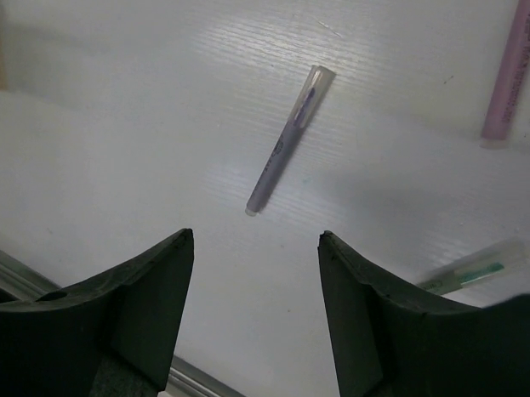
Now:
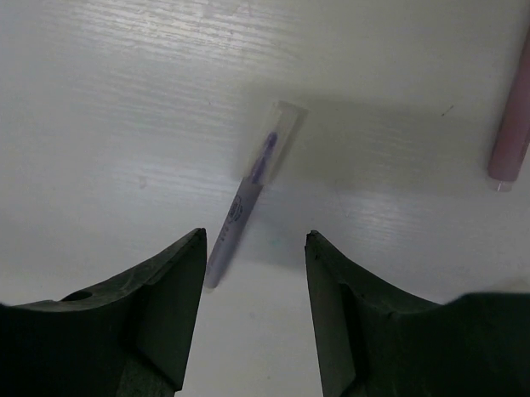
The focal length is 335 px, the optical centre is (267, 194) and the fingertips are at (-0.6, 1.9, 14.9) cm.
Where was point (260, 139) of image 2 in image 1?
[302, 92]
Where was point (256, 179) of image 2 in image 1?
[297, 123]
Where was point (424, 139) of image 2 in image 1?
[429, 102]
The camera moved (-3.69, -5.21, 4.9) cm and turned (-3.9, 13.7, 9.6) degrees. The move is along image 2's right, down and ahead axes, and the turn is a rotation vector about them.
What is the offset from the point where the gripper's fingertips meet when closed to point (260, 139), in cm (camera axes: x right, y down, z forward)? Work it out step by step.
Same point in image 1: (302, 92)
Lens distortion: small
Without the rotation = (302, 92) rotated by (3.9, -13.7, -9.6) degrees = (202, 68)
Shift in y = 68 - 139 = -71 px
Pixels from centre = 68 - 194 = -126 px
Depth = (focal length * move down - pixels from centre * move ahead) / shift = (335 * (-5.21) - (-126) * 4.9) / (-71) = (-1745.35 - (-617.4)) / (-71) = -1127.95 / (-71) = 15.9 cm
Right of the camera = (x - centre x) * depth / focal length = (260 - 267) * 15.9 / 335 = -0.3 cm
Down from the camera = (y - centre y) * depth / focal length = (139 - 194) * 15.9 / 335 = -2.6 cm
Offset = (right, down, depth) - fingertips = (-0.3, -2.6, 15.9) - (-0.6, 1.9, 14.9) = (0.3, -4.5, 1.0) cm
Between the fingers? no
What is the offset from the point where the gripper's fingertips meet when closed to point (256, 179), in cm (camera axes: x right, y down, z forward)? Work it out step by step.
Same point in image 1: (297, 123)
Lens distortion: small
Without the rotation = (297, 123) rotated by (3.9, -13.7, -9.6) degrees = (202, 100)
Shift in y = 100 - 179 = -79 px
Pixels from centre = 100 - 194 = -94 px
Depth = (focal length * move down - pixels from centre * move ahead) / shift = (335 * (-5.21) - (-94) * 4.9) / (-79) = (-1745.35 - (-460.6)) / (-79) = -1284.75 / (-79) = 16.3 cm
Right of the camera = (x - centre x) * depth / focal length = (256 - 267) * 16.3 / 335 = -0.5 cm
Down from the camera = (y - centre y) * depth / focal length = (179 - 194) * 16.3 / 335 = -0.7 cm
Offset = (right, down, depth) - fingertips = (-0.5, -0.7, 16.3) - (-0.6, 1.9, 14.9) = (0.1, -2.6, 1.4) cm
Between the fingers? no
